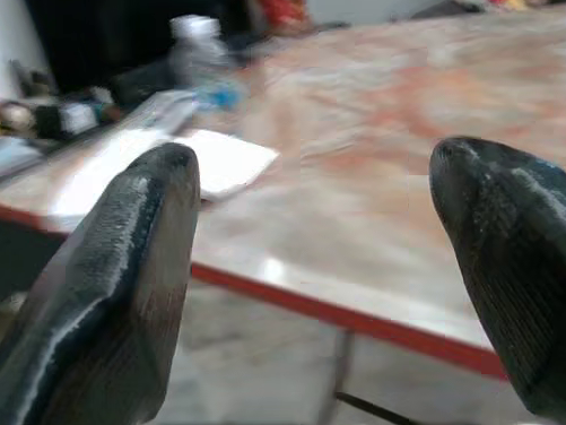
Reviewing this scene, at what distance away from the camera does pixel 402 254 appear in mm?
295

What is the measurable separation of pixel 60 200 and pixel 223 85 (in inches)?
7.89

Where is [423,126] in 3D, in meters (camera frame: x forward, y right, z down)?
(0.471, 0.141, -0.088)

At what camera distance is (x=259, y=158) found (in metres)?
0.438

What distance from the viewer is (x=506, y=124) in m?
0.440

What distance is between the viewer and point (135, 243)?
2.40 inches

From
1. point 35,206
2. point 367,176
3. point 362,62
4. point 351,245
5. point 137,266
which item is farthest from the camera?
point 362,62

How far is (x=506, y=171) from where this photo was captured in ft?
0.245

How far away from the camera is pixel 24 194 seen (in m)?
0.503

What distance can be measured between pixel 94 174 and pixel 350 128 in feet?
0.875

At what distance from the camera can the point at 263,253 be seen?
0.321m

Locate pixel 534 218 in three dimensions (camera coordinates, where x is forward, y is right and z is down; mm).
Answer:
(66, 35, 1)

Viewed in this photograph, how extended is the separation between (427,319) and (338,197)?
14.8 cm

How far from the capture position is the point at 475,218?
80 mm

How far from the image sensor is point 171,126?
0.505 m

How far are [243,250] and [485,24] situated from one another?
76.5 centimetres

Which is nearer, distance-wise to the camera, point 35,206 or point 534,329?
point 534,329

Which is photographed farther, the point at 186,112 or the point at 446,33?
the point at 446,33

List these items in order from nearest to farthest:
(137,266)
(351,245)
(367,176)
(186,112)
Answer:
(137,266)
(351,245)
(367,176)
(186,112)

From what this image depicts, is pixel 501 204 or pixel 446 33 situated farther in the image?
pixel 446 33

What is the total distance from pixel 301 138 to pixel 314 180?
0.353ft

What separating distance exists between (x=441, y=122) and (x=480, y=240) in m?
0.422

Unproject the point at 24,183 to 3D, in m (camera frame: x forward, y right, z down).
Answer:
(0.534, -0.309, -0.034)
